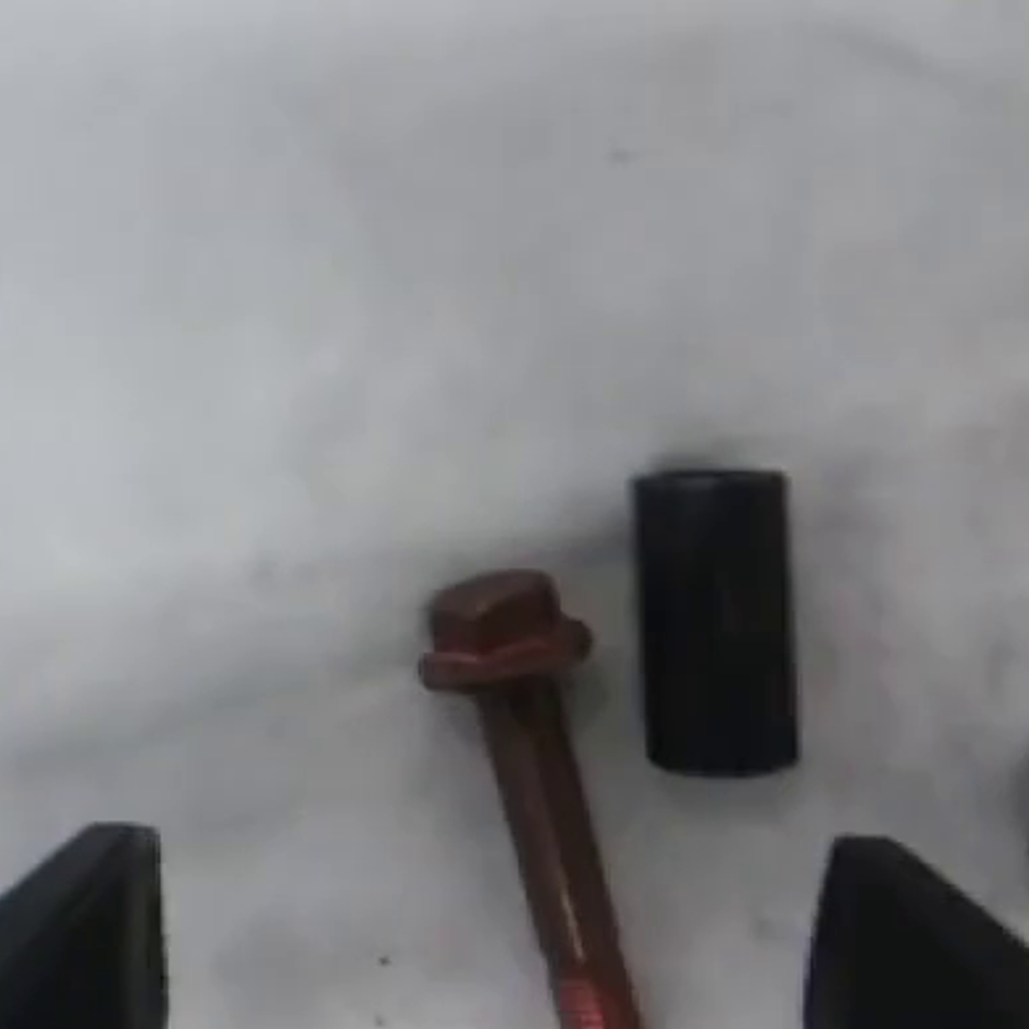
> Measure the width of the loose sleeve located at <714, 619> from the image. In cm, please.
1.7 cm or so.
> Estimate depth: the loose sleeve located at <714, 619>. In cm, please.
Depth: 14.5 cm.
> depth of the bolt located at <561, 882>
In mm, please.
Estimated at 150 mm.
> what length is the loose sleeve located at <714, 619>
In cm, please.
I make the loose sleeve located at <714, 619> about 3.5 cm.
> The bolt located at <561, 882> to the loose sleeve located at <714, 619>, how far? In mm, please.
Around 35 mm, point to point.
